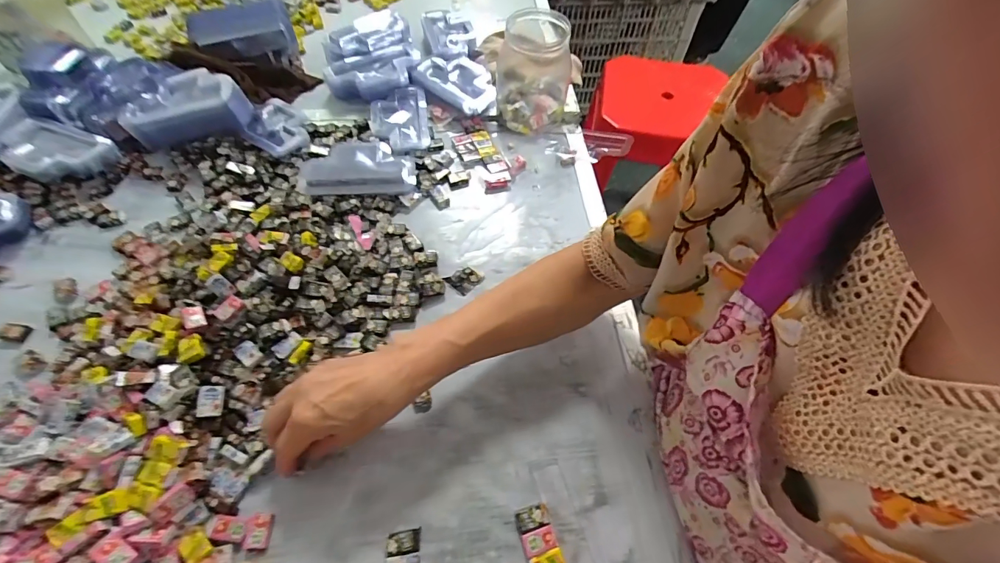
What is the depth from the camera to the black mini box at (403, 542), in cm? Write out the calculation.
Opposite edges: (386, 546), (420, 539)
Real span across the view ≈ 2.9 cm
Apparent span = √((420 - 386)² + (546 - 539)²) = 35 px
Focal length ≈ 430 px
Distance from the camera = focal length × real span / apparent span = 430 × 2.9 / 35 = 35.6 cm
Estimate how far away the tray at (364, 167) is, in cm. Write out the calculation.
Opposite edges: (300, 168), (414, 167)
Real span across the view ≈ 14.5 cm
Apparent span = √((414 - 300)² + (168 - 167)²) = 114 px
Distance from the camera = focal length × real span / apparent span = 430 × 14.5 / 114 = 54.7 cm
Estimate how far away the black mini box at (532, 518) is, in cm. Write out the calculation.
Opposite edges: (515, 524), (548, 512)
Real span across the view ≈ 3.0 cm
Apparent span = √((548 - 515)² + (524 - 512)²) = 35 px
Distance from the camera = focal length × real span / apparent span = 430 × 3.0 / 35 = 36.9 cm
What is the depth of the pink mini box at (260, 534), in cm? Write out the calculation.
Opposite edges: (262, 513), (253, 551)
Real span across the view ≈ 3.2 cm
Apparent span = √((262 - 253)² + (551 - 513)²) = 39 px
Distance from the camera = focal length × real span / apparent span = 430 × 3.2 / 39 = 35.3 cm
